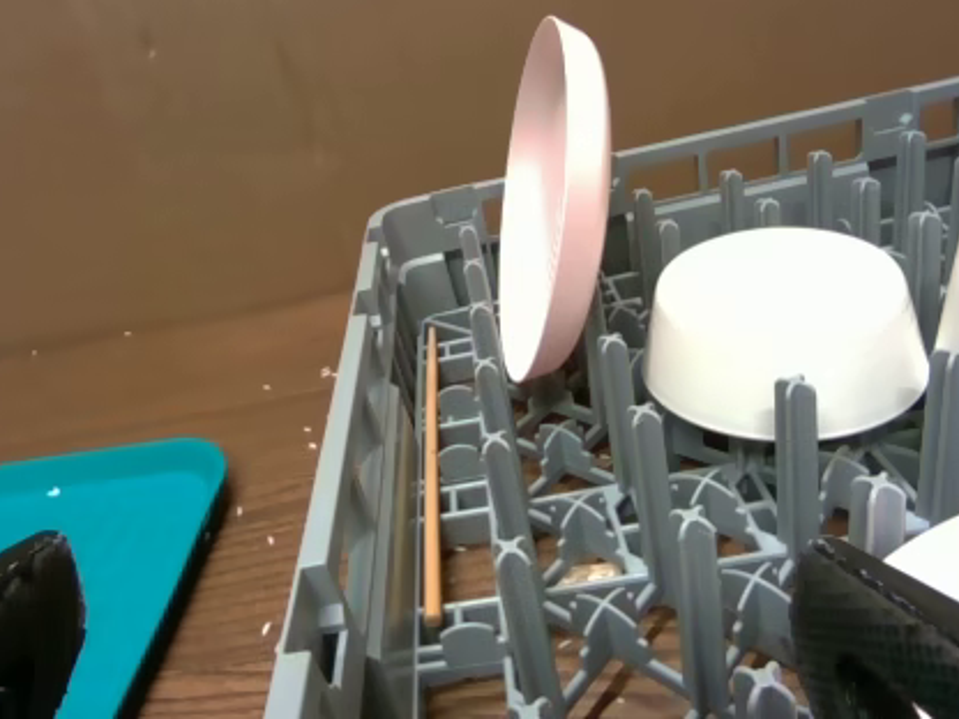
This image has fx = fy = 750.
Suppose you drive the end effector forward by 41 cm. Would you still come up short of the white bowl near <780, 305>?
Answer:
No.
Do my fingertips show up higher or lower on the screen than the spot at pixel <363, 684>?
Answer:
Higher.
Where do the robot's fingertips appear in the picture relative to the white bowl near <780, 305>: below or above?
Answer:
Below.
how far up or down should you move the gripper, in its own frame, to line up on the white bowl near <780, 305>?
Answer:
Down by 5.1 cm.
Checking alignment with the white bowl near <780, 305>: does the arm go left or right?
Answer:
Right.
